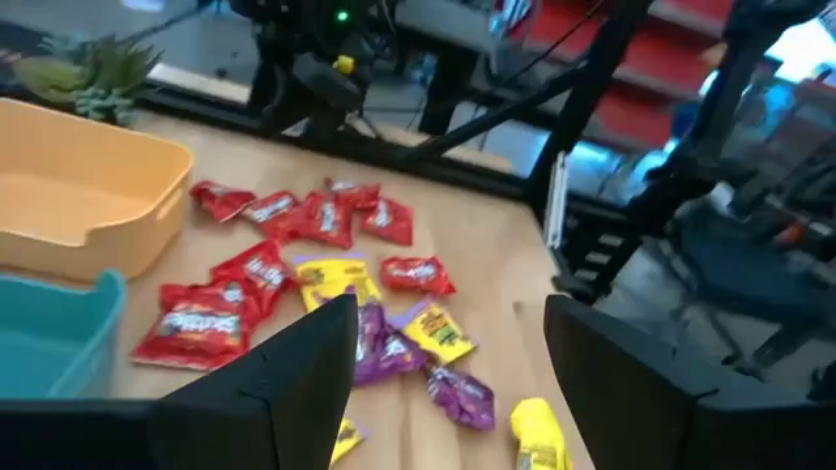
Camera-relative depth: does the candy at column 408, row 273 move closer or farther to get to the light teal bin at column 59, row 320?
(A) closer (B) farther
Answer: (A)
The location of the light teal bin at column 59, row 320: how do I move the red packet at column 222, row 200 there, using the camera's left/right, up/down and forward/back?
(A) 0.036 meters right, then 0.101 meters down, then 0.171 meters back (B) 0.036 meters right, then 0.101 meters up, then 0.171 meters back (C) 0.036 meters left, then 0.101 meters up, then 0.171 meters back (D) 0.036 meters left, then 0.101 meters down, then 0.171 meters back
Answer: (D)
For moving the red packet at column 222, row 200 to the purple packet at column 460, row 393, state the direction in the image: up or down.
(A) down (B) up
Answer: (A)
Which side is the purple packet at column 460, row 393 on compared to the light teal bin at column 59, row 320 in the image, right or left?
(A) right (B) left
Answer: (A)
